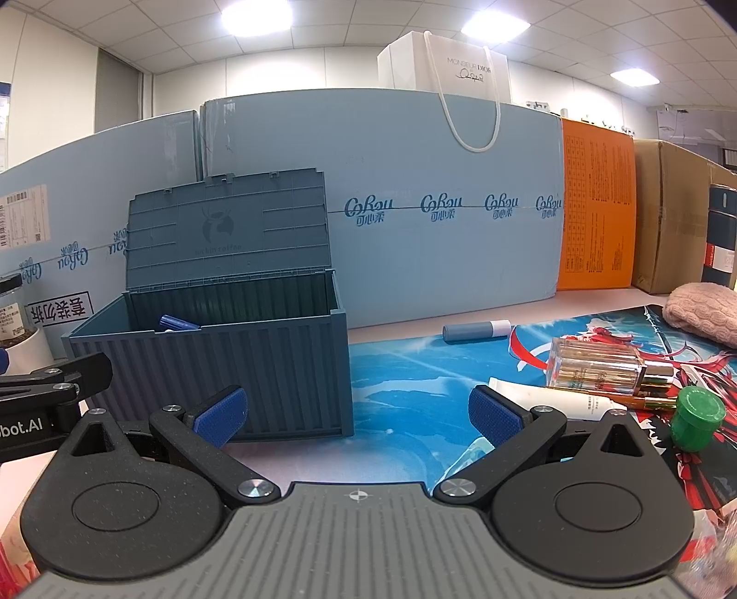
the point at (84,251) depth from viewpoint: 32.2 centimetres
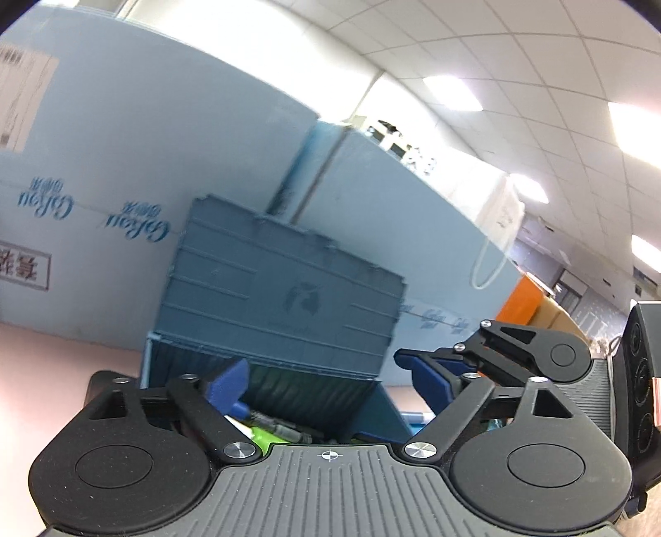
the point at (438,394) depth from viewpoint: 11.4 centimetres
